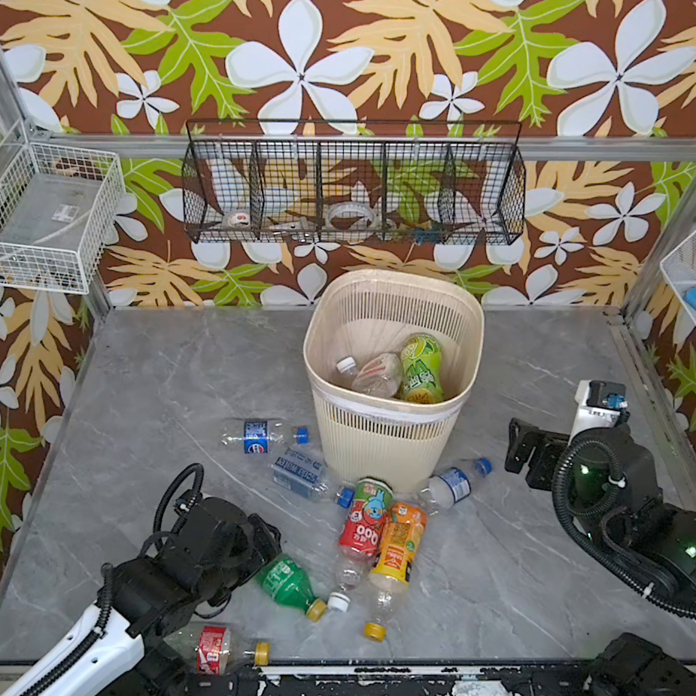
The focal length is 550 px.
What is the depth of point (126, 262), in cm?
116.1
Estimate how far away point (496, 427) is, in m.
1.033
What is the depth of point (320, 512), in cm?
93.6
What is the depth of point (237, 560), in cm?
66.8
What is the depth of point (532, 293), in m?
1.238
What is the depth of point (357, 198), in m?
1.019
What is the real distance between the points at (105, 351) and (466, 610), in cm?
85.9
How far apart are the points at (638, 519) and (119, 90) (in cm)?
94.1
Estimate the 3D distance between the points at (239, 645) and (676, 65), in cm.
109.7
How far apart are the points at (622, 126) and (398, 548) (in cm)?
78.8
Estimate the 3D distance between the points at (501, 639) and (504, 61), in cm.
87.3
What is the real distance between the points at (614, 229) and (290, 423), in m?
0.749
